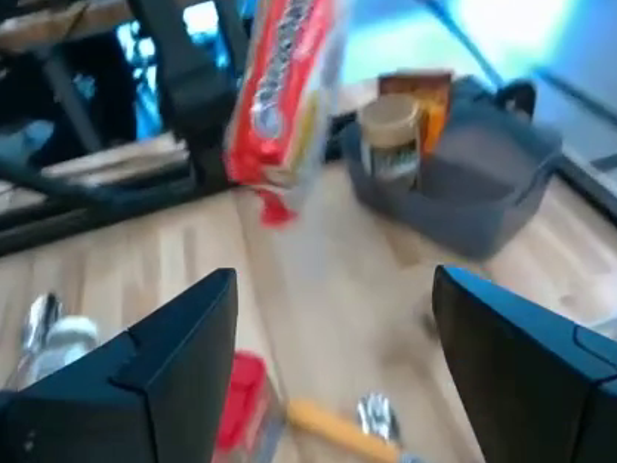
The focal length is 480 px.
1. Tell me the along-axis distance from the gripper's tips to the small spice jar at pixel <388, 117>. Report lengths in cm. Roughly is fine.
40 cm
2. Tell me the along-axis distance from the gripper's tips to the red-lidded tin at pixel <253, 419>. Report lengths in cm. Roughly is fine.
15 cm
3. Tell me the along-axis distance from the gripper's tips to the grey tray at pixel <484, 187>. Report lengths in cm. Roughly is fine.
39 cm
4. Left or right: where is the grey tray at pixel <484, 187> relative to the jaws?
right
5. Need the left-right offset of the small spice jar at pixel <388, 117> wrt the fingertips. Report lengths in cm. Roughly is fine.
8 cm to the right
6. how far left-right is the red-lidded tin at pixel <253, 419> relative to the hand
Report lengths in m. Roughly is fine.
0.04 m to the left
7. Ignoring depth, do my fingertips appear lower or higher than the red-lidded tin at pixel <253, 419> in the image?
higher
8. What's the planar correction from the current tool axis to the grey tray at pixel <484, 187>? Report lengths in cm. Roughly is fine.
18 cm to the right, 10 cm down
